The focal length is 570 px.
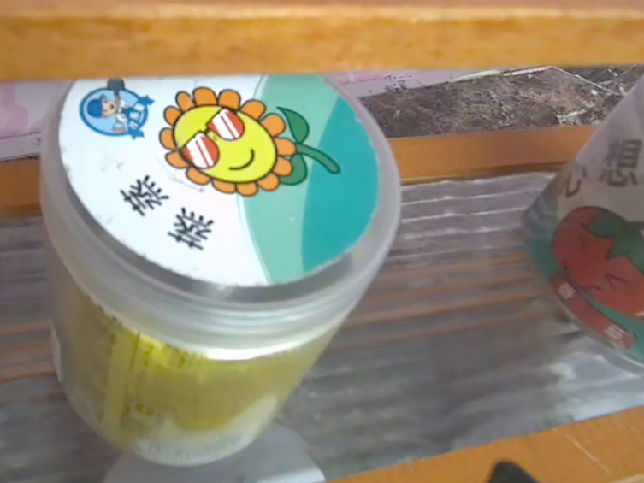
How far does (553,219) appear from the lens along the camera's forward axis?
253 millimetres

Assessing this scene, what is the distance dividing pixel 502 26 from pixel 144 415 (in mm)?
116

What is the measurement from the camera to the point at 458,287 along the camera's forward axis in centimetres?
24.1

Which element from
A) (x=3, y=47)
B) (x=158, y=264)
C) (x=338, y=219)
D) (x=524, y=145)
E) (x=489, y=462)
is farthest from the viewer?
(x=524, y=145)

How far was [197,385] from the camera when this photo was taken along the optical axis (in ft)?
0.42

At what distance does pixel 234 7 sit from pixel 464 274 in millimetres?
194

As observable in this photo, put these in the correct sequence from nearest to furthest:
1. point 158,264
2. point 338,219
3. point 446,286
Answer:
point 158,264 < point 338,219 < point 446,286

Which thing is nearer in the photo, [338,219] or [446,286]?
[338,219]

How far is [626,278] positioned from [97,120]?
19.3 centimetres

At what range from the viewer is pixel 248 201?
121mm

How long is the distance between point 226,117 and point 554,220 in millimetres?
165

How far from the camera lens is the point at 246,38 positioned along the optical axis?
0.225 ft

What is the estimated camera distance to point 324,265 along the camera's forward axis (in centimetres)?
11.9

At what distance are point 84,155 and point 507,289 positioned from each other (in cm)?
18.5

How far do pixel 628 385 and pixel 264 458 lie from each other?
0.14 metres

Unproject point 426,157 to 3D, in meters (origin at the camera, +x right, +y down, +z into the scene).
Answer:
(0.044, -0.037, 0.274)

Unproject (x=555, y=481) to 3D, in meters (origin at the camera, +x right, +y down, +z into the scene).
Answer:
(0.068, 0.067, 0.207)

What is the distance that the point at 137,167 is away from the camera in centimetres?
11.5

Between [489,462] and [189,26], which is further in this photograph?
[489,462]

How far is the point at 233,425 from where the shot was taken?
15.1cm

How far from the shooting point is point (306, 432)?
0.620ft

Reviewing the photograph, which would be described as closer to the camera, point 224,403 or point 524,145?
point 224,403

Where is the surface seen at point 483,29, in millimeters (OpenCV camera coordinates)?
(22, -28, 84)
